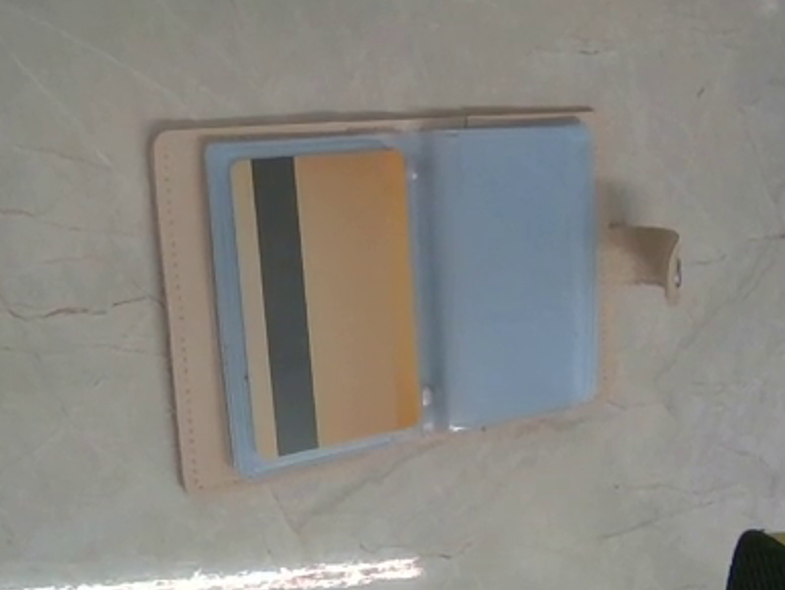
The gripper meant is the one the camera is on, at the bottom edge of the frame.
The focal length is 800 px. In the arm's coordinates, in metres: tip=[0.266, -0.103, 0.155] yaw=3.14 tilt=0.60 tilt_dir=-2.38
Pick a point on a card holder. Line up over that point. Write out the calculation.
Card holder: pixel (505, 271)
Spot straight below the gripper: (106, 379)
Offset right in the picture ~ 0.125 m
Offset up in the picture ~ 0.026 m
Picture right, in the arm's axes = (cos(yaw), sin(yaw)) = (cos(3.14), sin(3.14)) = (-1.000, 0.002)
Picture up, in the arm's axes = (-sin(yaw), cos(yaw)) = (-0.002, -1.000)
Move = offset right * picture right + offset up * picture up = 0.125 * (-1.000, 0.002) + 0.026 * (-0.002, -1.000) = (-0.125, -0.026) m
New position = tip + move = (0.266, -0.103) + (-0.125, -0.026) = (0.141, -0.129) m
Distance to move = sqrt((-0.125)**2 + (-0.026)**2) = 0.128 m
Lined up to begin with (within 0.02 m)? 0.128 >= 0.02, so no
